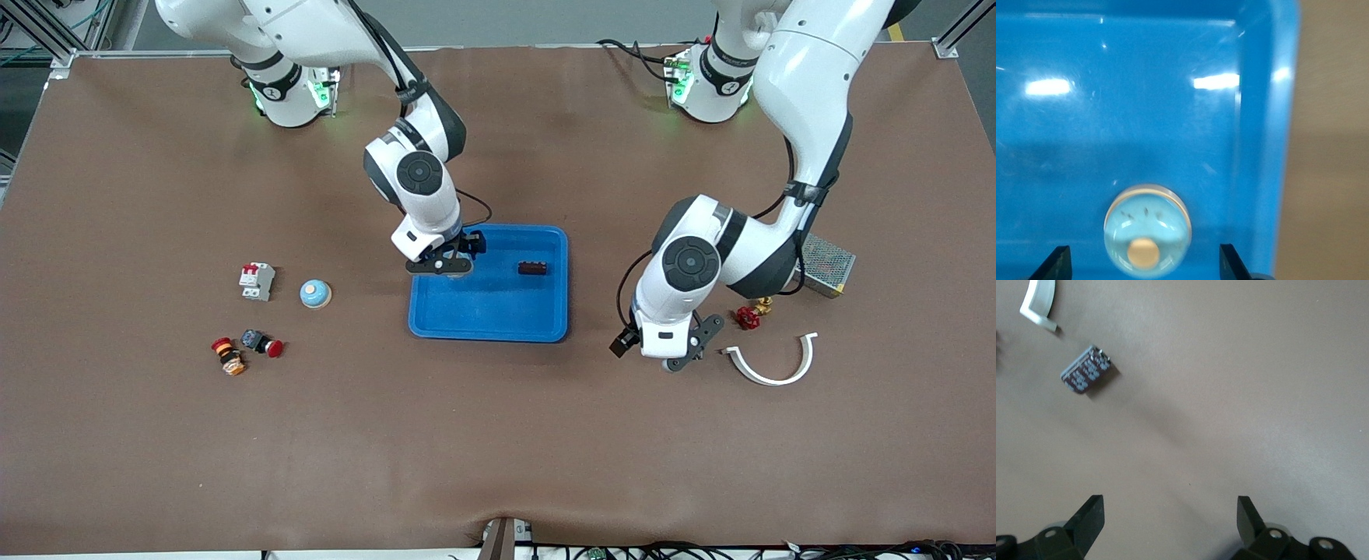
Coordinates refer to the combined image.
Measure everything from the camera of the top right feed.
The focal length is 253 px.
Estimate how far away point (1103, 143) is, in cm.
19.1
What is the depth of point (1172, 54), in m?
0.18
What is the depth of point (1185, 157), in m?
0.19
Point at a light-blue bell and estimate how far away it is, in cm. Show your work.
Position in the image: (1148, 231)
Endpoints: (1147, 184), (1147, 278)
Size in the image = 278 − 184 = 94 px
Actual size ≈ 6.5 cm
Depth = focal length × actual size / size in the image = 253 × 6.5 / 94 = 17.5 cm
